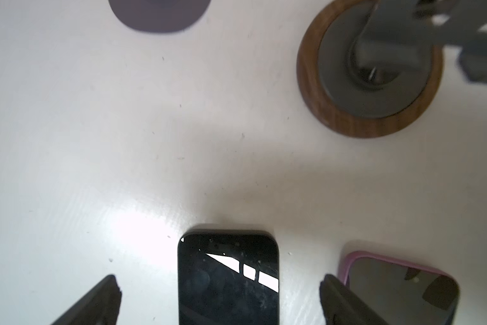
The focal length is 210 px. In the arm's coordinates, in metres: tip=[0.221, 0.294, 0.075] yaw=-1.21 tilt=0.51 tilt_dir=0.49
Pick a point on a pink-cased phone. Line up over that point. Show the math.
Pink-cased phone: pixel (402, 297)
Where the gripper would land: (223, 243)
Offset right in the image ≈ 0.120 m
Offset up in the image ≈ -0.033 m
Image right, in the arm's axes = (cos(yaw), sin(yaw)) = (cos(-1.21), sin(-1.21)) = (0.353, -0.936)
Image up, in the arm's axes = (-sin(yaw), cos(yaw)) = (0.936, 0.353)
Move = offset right × image right + offset up × image up = 0.120 × (0.353, -0.936) + (-0.033) × (0.936, 0.353) = (0.011, -0.124) m
Target = tip + move = (0.221, 0.294) + (0.011, -0.124) = (0.232, 0.170) m
Distance to move = √(0.011² + (-0.124)²) = 0.124 m
Lined up before moving (within 0.02 m)? 0.124 ≥ 0.02, so no
